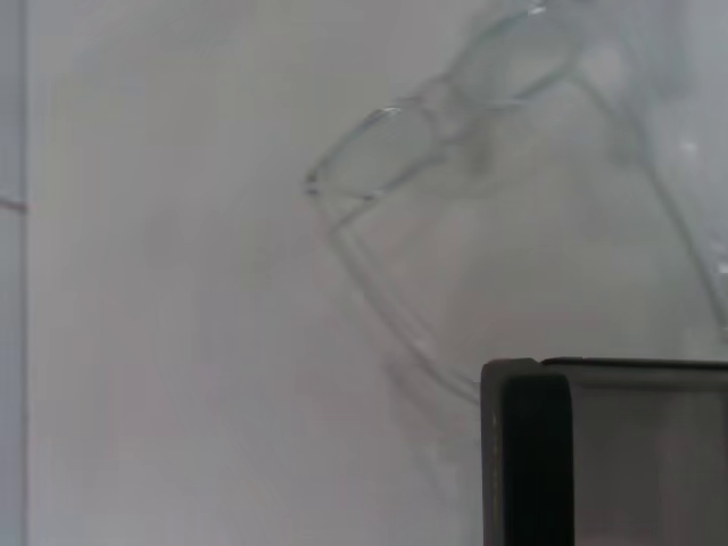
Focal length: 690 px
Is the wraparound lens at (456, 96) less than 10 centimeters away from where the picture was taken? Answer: no
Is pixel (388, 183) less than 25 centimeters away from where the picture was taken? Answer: no
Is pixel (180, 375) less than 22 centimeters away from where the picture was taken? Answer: no
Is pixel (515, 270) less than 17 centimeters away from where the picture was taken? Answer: no
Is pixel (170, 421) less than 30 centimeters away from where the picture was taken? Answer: no
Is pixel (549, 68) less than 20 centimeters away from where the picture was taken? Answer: no
